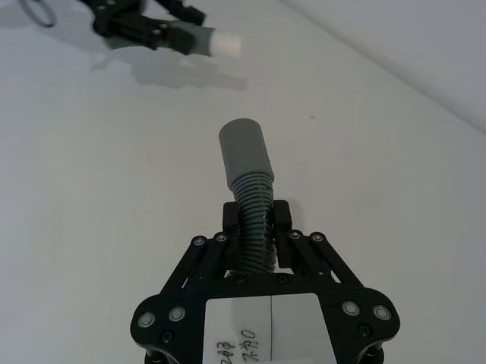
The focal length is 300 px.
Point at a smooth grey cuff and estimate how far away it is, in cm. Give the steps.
Position in the image: (244, 155)
Opposite edges: (222, 156), (265, 148)
Apparent size = sqrt((265 - 222)^2 + (156 - 148)^2) = 44 px
Real size ≈ 2.7 cm
Distance = focal length * real size / apparent size = 300 * 2.7 / 44 = 18.4 cm
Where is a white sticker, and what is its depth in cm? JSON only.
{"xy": [269, 330], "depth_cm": 9.9}
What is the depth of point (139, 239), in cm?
22.7
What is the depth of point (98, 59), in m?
0.349
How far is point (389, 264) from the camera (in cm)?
22.0
